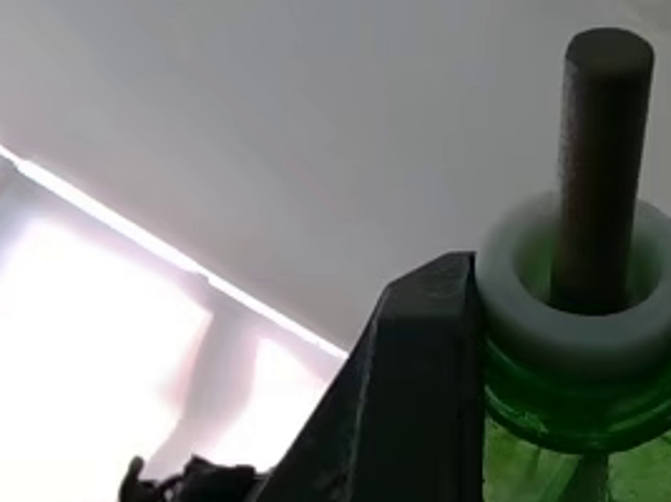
What is the depth value of pixel x=634, y=455?

9.3 cm

Pixel x=574, y=470 vs pixel x=275, y=1: is the first one farther from the camera?

Nope

Let me know the depth of pixel x=627, y=111.

7.5 cm

Distance of pixel x=601, y=465 from the lens?

9.4 cm

How much distance lies between pixel x=275, y=1 and pixel x=627, y=111, point to point?

44.0 cm

Say the depth of pixel x=443, y=289.

8.6 cm

